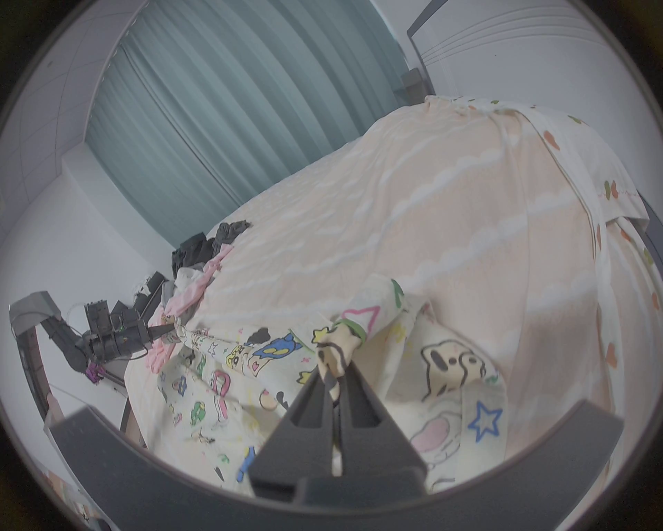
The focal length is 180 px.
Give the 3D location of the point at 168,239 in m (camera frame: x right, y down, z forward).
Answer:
(-2.343, -0.377, 2.000)

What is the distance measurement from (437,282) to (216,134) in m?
1.76

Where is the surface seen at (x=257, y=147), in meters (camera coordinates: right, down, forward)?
(-0.581, -0.928, 1.183)

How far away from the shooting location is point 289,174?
1.34 meters

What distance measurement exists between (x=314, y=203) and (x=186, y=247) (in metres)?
0.56

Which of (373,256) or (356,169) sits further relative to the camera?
(356,169)

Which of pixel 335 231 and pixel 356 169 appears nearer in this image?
pixel 335 231

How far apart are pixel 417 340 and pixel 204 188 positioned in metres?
2.04

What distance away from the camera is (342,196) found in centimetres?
38.1

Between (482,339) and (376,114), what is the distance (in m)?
1.48

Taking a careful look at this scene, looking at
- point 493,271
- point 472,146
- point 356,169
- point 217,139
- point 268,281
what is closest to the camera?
point 493,271

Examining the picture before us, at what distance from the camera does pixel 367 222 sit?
243 millimetres

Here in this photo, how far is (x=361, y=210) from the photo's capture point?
27.4 centimetres

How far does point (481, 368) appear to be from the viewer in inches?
3.20

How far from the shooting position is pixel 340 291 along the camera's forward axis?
209mm

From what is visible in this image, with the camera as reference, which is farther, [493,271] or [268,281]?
[268,281]

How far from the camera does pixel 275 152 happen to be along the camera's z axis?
1.22m

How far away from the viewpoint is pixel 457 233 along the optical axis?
13.2cm

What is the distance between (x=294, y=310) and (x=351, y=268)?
94mm

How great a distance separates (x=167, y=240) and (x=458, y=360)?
10.316 feet

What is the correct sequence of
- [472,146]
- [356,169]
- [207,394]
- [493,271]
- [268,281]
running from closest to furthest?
[493,271], [472,146], [207,394], [268,281], [356,169]

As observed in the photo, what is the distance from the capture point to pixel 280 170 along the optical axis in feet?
4.33

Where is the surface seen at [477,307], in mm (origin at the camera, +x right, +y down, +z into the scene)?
(107, 30, 107)
